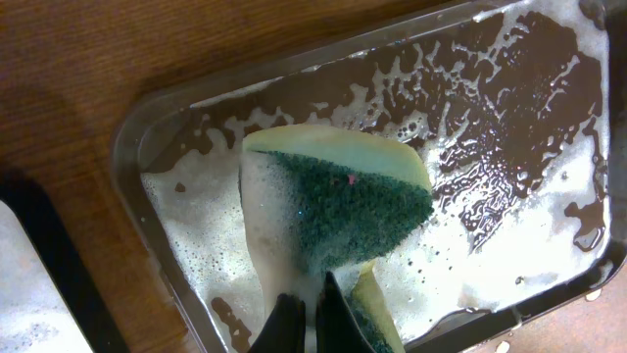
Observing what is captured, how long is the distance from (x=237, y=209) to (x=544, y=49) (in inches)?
10.87

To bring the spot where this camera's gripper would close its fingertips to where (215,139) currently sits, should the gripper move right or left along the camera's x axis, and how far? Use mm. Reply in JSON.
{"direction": "left", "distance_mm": 67}

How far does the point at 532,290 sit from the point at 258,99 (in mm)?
327

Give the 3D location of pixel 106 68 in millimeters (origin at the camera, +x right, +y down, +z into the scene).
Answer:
(-131, -69, 198)

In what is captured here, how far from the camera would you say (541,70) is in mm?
260

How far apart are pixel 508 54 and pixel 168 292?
1.061 feet

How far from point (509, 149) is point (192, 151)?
0.849 ft

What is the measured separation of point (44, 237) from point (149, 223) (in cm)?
6.7

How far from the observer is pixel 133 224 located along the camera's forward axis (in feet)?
0.722

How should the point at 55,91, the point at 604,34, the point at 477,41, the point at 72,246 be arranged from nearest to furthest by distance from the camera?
the point at 55,91 → the point at 72,246 → the point at 477,41 → the point at 604,34

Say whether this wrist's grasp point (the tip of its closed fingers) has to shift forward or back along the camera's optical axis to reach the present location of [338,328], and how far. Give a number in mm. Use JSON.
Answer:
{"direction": "back", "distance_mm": 32}

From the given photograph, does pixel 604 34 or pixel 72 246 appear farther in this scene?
pixel 604 34

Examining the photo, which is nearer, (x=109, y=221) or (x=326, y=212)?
(x=326, y=212)

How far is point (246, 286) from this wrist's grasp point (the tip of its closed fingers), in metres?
0.173

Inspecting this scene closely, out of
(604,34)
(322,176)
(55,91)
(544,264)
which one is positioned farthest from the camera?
(544,264)

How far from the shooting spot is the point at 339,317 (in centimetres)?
6.7

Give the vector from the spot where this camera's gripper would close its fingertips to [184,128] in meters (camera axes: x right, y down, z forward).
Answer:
(-0.086, -0.067, 0.119)

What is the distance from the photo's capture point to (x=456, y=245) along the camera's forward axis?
0.937 feet

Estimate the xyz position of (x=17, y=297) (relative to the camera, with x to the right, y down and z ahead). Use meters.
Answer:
(-0.203, 0.082, 0.216)

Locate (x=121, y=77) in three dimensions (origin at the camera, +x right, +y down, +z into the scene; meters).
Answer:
(-0.123, -0.064, 0.201)

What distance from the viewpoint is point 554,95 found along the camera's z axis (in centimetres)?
26.9

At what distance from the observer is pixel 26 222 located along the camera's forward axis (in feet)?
0.681

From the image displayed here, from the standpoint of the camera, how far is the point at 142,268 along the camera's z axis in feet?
0.760

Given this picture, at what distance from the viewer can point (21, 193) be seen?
204 millimetres

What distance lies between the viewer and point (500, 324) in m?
0.313

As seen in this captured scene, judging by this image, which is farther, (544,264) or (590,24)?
(544,264)

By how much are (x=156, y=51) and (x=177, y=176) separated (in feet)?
0.269
